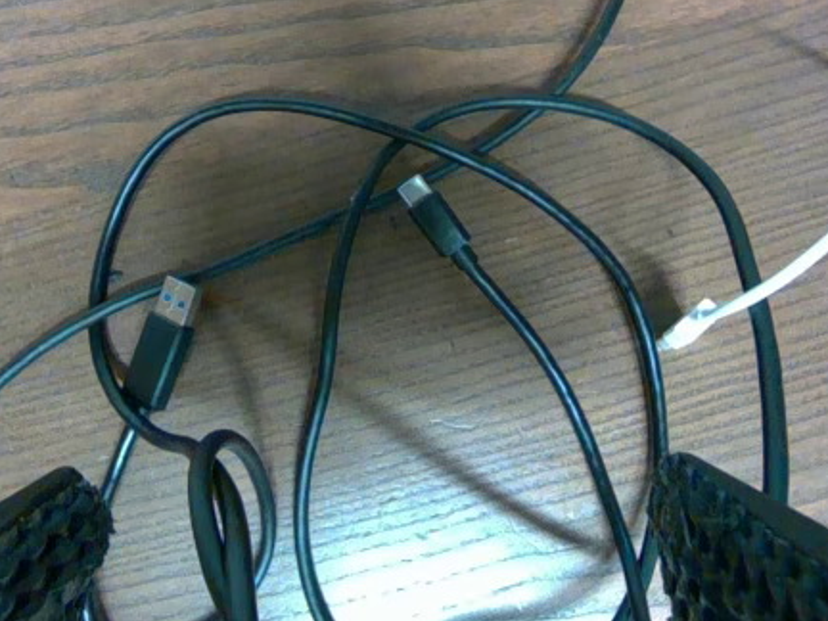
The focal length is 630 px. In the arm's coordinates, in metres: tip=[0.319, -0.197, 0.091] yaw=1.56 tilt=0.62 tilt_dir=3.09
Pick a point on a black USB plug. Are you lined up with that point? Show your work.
Black USB plug: pixel (163, 344)
Where the gripper would land if it went straight down: (357, 439)
Gap right in the picture ≈ -0.057 m
Gap up in the picture ≈ 0.027 m
Picture right, in the arm's axes = (cos(yaw), sin(yaw)) = (cos(1.56), sin(1.56)) = (0.011, 1.000)
Picture up, in the arm's axes = (-sin(yaw), cos(yaw)) = (-1.000, 0.011)
Move = gap right · picture right + gap up · picture up = -0.057 · (0.011, 1.000) + 0.027 · (-1.000, 0.011) = (-0.028, -0.057) m
Target = tip + move = (0.319, -0.197) + (-0.028, -0.057) = (0.291, -0.254) m
Distance to move = √((-0.028)² + (-0.057)²) = 0.064 m
Lined up (within 0.02 m)? 0.064 ≥ 0.02, so no
